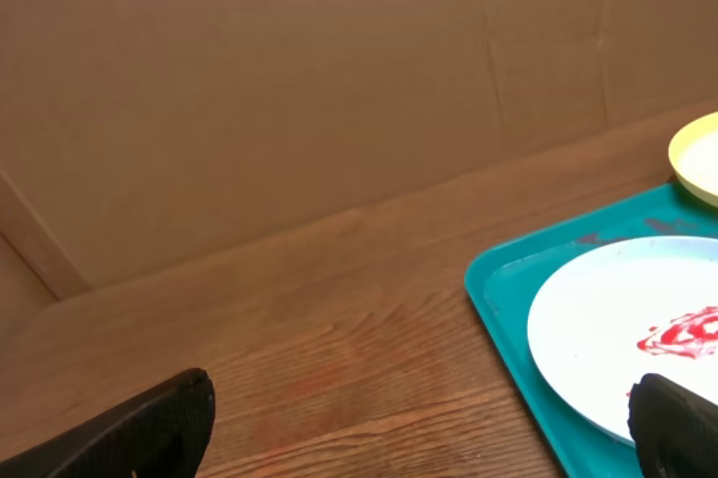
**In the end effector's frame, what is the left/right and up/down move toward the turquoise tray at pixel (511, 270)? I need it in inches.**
Move the gripper 3.2 in right and 5.0 in down.

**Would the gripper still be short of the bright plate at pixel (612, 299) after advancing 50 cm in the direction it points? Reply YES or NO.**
NO

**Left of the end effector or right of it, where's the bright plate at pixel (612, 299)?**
It's right for the bright plate at pixel (612, 299).

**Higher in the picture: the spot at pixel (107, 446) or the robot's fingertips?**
In the picture, the robot's fingertips appear higher than the spot at pixel (107, 446).

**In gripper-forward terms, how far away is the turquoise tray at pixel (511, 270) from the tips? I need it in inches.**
Around 10.7 in to go.

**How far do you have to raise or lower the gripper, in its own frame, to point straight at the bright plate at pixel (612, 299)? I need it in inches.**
The up/down move of the end effector in its own frame that lines it up with the bright plate at pixel (612, 299) is 4.3 in down.

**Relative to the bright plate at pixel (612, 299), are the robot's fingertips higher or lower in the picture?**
In the picture, the robot's fingertips appear lower than the bright plate at pixel (612, 299).

